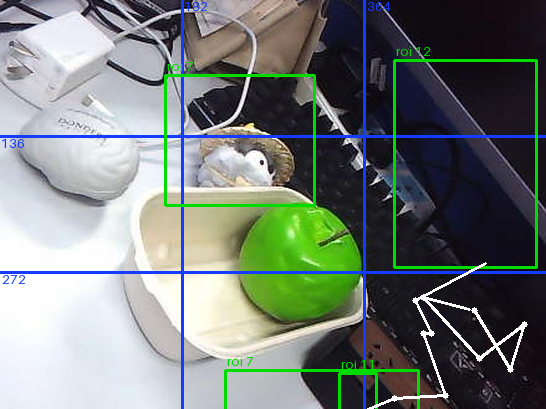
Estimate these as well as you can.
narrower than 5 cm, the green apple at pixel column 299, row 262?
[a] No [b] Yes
a
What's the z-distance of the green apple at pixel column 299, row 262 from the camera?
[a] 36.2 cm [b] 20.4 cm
a
